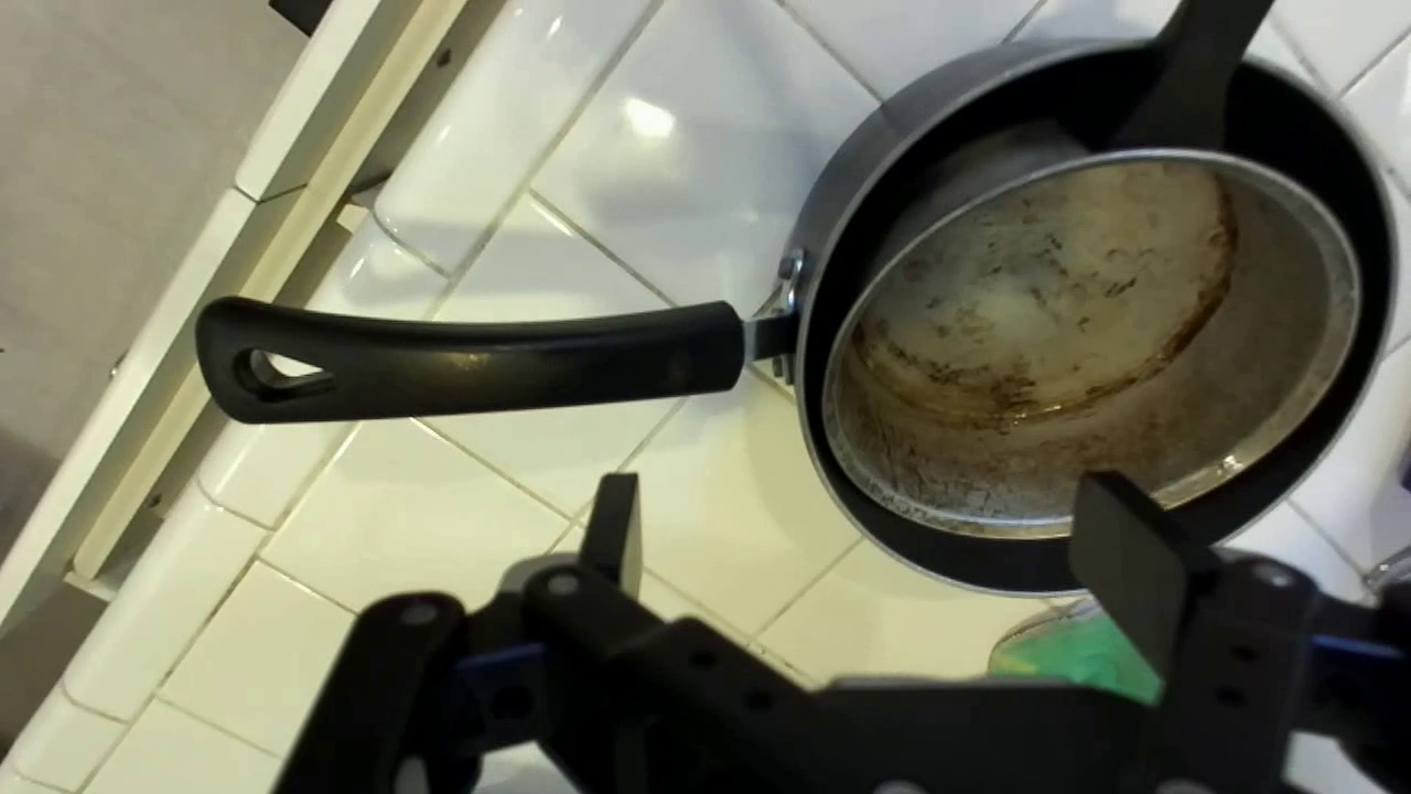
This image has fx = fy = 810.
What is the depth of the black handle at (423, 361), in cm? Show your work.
Real size ≈ 15.0 cm
Edges: (198, 359), (743, 365)
Apparent size = √((743 − 198)² + (365 − 359)²) = 545 px
Depth = focal length × real size / apparent size = 810 × 15.0 / 545 = 22.3 cm
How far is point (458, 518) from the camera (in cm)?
37.6
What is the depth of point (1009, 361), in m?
0.342
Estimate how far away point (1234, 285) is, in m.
0.306
